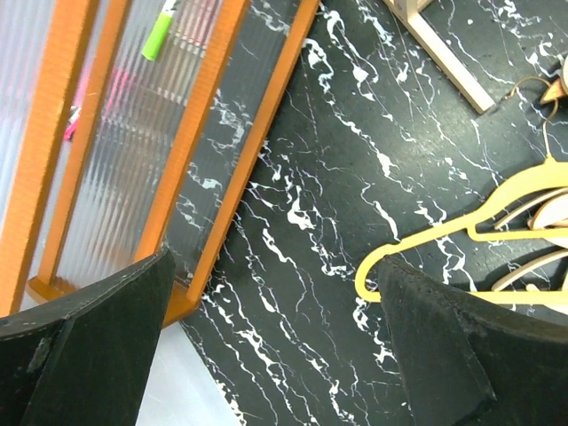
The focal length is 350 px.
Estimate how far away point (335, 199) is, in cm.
43.4
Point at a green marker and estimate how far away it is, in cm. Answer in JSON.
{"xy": [156, 37], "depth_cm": 31.6}
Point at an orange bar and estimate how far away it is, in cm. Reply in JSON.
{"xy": [74, 15], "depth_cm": 18.1}
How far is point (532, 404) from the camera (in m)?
0.061
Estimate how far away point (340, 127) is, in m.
0.424
